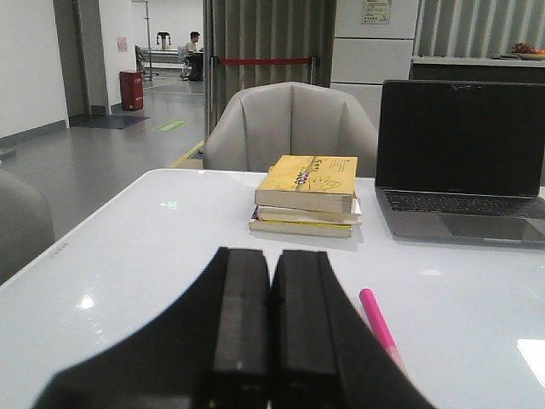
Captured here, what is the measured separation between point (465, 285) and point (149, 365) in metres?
0.512

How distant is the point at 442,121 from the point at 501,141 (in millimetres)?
114

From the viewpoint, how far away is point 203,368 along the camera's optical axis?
0.228 ft

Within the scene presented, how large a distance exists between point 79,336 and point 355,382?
40.1 centimetres

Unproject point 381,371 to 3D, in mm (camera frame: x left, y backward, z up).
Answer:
(-19, -73, -32)

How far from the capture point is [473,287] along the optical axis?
501mm

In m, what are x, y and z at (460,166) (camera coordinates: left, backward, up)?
(-0.350, -0.787, 0.035)

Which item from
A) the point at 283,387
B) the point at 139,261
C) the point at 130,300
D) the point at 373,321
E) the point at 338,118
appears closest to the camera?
the point at 283,387

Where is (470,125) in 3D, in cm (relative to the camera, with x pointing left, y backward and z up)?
(-36.2, -77.3, 11.0)

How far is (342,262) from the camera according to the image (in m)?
0.549

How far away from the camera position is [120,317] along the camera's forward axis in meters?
0.430

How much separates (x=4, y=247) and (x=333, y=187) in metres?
0.507

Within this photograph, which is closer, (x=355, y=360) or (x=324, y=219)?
(x=355, y=360)

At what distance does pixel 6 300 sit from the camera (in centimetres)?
45.2

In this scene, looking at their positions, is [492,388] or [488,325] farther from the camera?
[488,325]

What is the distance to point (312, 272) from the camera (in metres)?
0.103

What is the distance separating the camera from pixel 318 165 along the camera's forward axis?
74.1 centimetres

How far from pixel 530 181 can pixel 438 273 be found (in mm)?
388

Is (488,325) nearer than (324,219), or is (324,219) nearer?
(488,325)

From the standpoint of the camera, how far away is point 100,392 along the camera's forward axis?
0.198 feet

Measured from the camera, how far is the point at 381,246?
0.594 metres

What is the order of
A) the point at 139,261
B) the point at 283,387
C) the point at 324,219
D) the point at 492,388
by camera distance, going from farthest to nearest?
the point at 324,219 → the point at 139,261 → the point at 492,388 → the point at 283,387

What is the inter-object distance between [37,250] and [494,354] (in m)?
0.681
